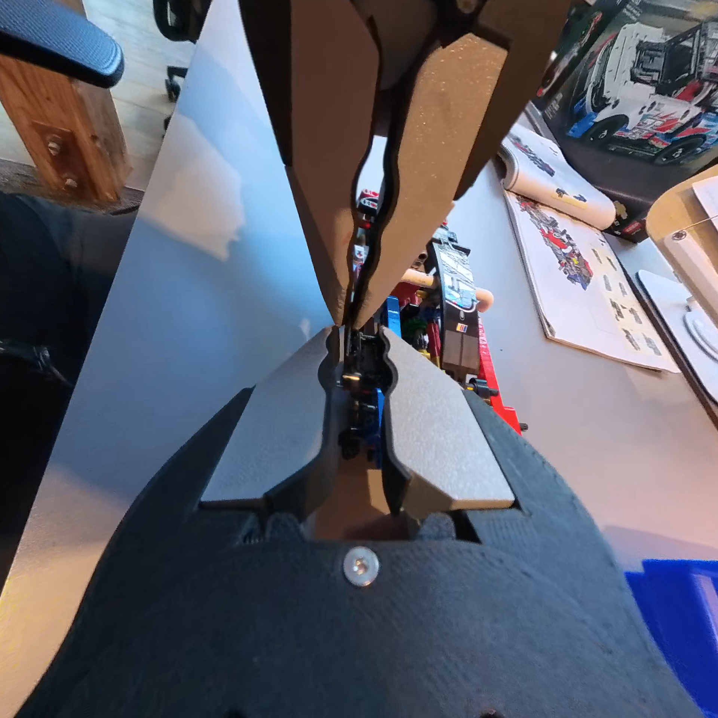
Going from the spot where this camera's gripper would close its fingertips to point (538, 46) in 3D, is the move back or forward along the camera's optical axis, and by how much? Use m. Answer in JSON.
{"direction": "back", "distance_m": 0.065}

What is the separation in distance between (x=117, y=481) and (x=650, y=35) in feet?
2.936

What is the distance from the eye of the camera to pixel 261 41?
0.081m

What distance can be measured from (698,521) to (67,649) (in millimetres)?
411

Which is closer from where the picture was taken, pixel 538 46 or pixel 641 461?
pixel 538 46

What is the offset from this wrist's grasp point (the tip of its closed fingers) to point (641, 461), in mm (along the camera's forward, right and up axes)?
(118, 254, -106)

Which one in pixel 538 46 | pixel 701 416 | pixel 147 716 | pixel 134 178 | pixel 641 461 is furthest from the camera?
pixel 134 178

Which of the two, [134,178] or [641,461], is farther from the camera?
[134,178]

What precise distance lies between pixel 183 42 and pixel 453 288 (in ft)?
7.470

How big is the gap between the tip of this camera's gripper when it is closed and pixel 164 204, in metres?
0.177

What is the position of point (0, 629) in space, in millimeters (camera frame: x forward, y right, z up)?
(107, -127, -96)

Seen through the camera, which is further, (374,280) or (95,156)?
(95,156)

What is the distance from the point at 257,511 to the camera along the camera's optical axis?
0.205 feet

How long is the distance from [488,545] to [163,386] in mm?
167

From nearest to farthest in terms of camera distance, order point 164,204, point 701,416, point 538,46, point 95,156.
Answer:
1. point 538,46
2. point 164,204
3. point 701,416
4. point 95,156

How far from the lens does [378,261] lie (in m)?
0.114

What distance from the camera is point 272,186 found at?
10.27 inches

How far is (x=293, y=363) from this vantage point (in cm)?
10.7

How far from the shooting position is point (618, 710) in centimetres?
3.7

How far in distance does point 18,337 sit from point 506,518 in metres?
0.279

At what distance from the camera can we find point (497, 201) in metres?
0.403

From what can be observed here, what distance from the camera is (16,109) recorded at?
2.448 ft

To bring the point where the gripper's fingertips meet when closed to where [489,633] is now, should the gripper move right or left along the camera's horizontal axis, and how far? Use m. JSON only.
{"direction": "right", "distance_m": 0.019}

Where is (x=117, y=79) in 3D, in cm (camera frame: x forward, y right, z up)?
(29.2, -23.3, 27.0)

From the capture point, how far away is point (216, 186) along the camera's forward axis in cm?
23.8

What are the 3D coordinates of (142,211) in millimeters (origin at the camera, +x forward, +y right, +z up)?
(203, -146, 99)

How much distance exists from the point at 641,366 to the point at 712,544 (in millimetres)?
172
